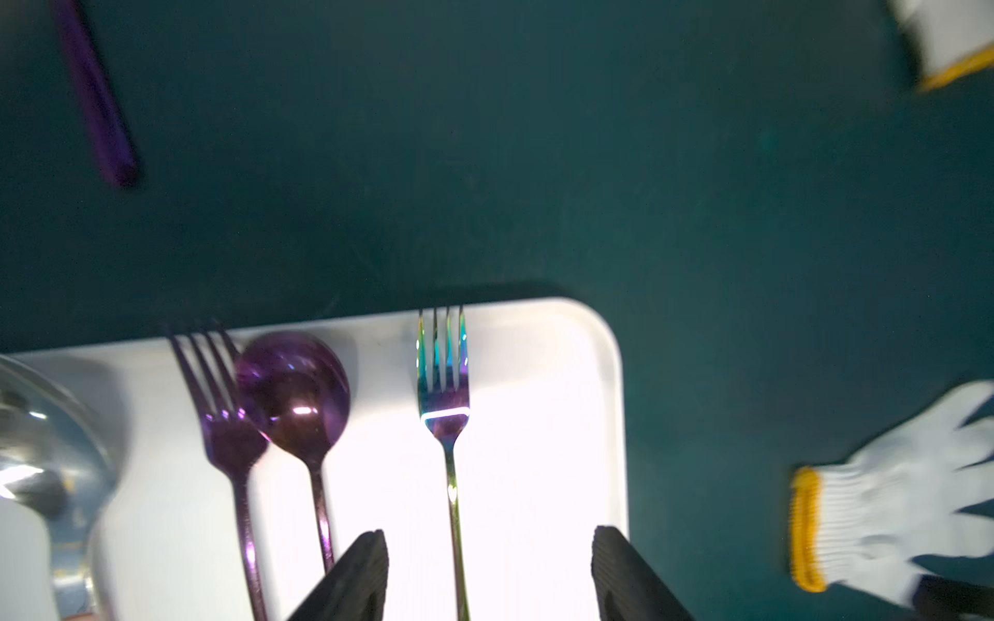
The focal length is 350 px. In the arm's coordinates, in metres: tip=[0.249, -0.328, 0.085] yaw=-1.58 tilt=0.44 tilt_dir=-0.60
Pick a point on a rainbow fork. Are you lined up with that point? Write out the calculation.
Rainbow fork: pixel (443, 387)
Spot straight below the gripper: (455, 418)
Error right in the picture ≈ -0.005 m
Error up in the picture ≈ 0.014 m
Picture right, in the arm's axes = (cos(yaw), sin(yaw)) = (cos(-1.58), sin(-1.58)) = (-0.009, -1.000)
Picture up, in the arm's axes = (-sin(yaw), cos(yaw)) = (1.000, -0.009)
Move = error right × picture right + error up × picture up = -0.005 × (-0.009, -1.000) + 0.014 × (1.000, -0.009) = (0.014, 0.005) m
Target = tip + move = (0.249, -0.328) + (0.014, 0.005) = (0.263, -0.323) m
Length of the move = √(0.014² + 0.005²) = 0.015 m
Lined up (within 0.02 m)? 0.015 < 0.02, so yes
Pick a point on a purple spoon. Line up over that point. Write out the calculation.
Purple spoon: pixel (296, 392)
Spot straight below the gripper: (455, 418)
Error right in the picture ≈ -0.063 m
Error up in the picture ≈ 0.019 m
Picture right, in the arm's axes = (cos(yaw), sin(yaw)) = (cos(-1.58), sin(-1.58)) = (-0.009, -1.000)
Picture up, in the arm's axes = (-sin(yaw), cos(yaw)) = (1.000, -0.009)
Move = error right × picture right + error up × picture up = -0.063 × (-0.009, -1.000) + 0.019 × (1.000, -0.009) = (0.020, 0.063) m
Target = tip + move = (0.249, -0.328) + (0.020, 0.063) = (0.269, -0.265) m
Length of the move = √(0.020² + 0.063²) = 0.066 m
Already lined up (within 0.02 m)? 0.066 ≥ 0.02, so no
